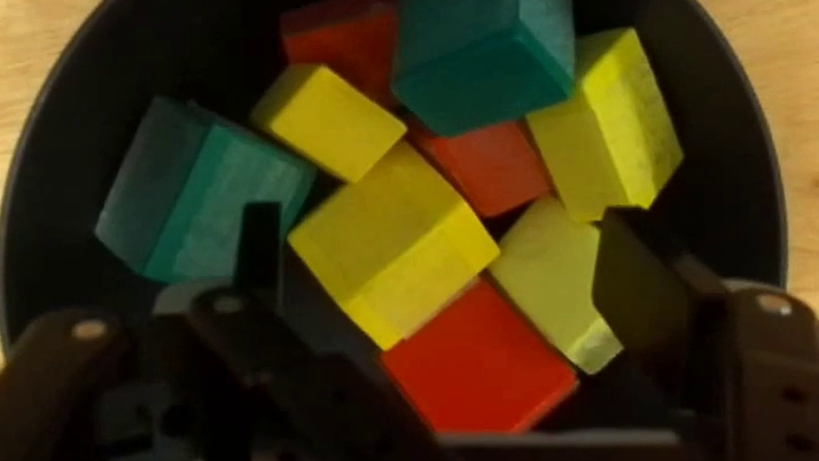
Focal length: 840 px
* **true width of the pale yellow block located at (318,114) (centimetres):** 2.0
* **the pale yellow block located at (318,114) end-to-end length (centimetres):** 3.1
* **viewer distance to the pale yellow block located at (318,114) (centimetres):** 19.8
